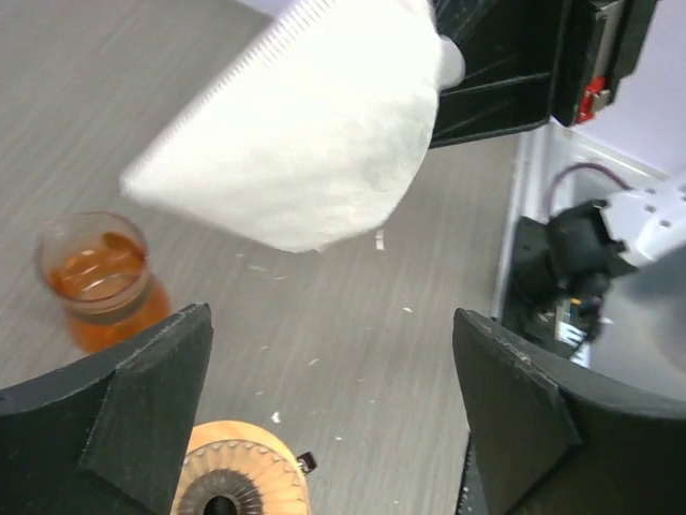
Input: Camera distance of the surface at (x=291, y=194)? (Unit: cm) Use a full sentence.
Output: The surface at (x=291, y=194) appears at a camera distance of 17 cm.
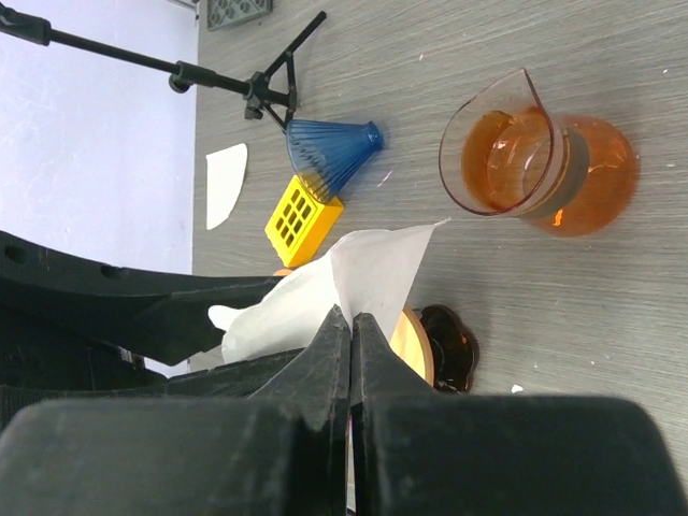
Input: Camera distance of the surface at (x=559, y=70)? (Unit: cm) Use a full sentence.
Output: The surface at (x=559, y=70) appears at a camera distance of 36 cm.
